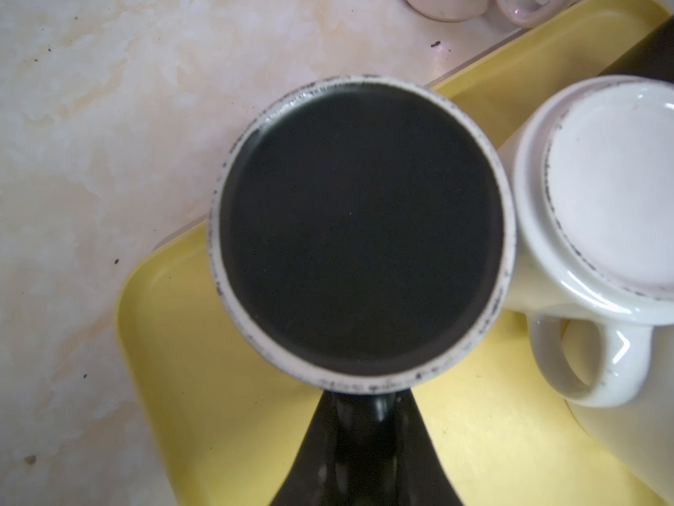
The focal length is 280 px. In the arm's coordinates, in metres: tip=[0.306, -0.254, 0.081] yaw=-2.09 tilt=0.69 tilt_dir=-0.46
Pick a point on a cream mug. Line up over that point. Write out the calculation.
Cream mug: pixel (633, 171)
Where the gripper would land: (365, 365)
Offset right in the image ~ 0.092 m
Offset up in the image ~ 0.070 m
Image right, in the arm's axes = (cos(yaw), sin(yaw)) = (cos(-2.09), sin(-2.09)) = (-0.496, -0.868)
Image up, in the arm's axes = (-sin(yaw), cos(yaw)) = (0.868, -0.496)
Move = offset right * image right + offset up * image up = 0.092 * (-0.496, -0.868) + 0.070 * (0.868, -0.496) = (0.015, -0.115) m
Target = tip + move = (0.306, -0.254) + (0.015, -0.115) = (0.321, -0.369) m
Length of the move = sqrt(0.015**2 + (-0.115)**2) = 0.116 m
Lined up to begin with (within 0.02 m)? 0.116 >= 0.02, so no
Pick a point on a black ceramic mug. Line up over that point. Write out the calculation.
Black ceramic mug: pixel (361, 229)
Where the gripper would land: (365, 365)
Offset right in the image ~ 0.002 m
Offset up in the image ~ 0.048 m
Image right, in the arm's axes = (cos(yaw), sin(yaw)) = (cos(-2.09), sin(-2.09)) = (-0.496, -0.868)
Image up, in the arm's axes = (-sin(yaw), cos(yaw)) = (0.868, -0.496)
Move = offset right * image right + offset up * image up = 0.002 * (-0.496, -0.868) + 0.048 * (0.868, -0.496) = (0.041, -0.026) m
Target = tip + move = (0.306, -0.254) + (0.041, -0.026) = (0.347, -0.280) m
Length of the move = sqrt(0.041**2 + (-0.026)**2) = 0.049 m
Lined up to begin with (within 0.02 m)? 0.049 >= 0.02, so no
